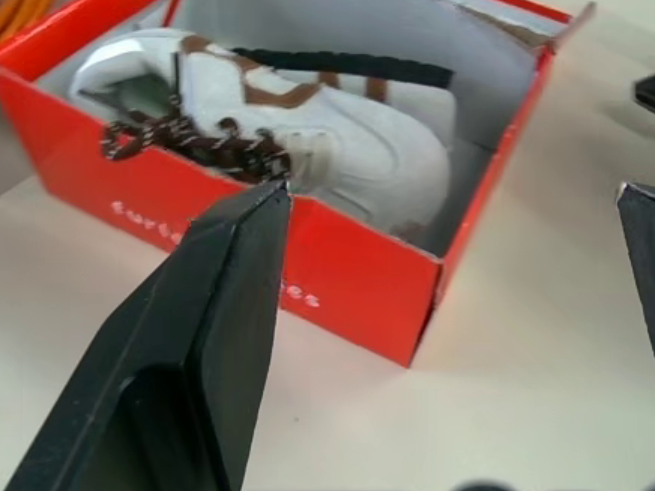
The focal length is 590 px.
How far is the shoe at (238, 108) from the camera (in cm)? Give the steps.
Real size ≈ 14.5 cm
Edges: (97, 50), (446, 193)
Size in pixels = sqrt((446 - 97)^2 + (193 - 50)^2) = 377 px
Distance from the camera = focal length * real size / size in pixels = 590 * 14.5 / 377 = 22.7 cm
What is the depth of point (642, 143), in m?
0.33
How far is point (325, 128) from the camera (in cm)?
22.3
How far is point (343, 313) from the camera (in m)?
0.23
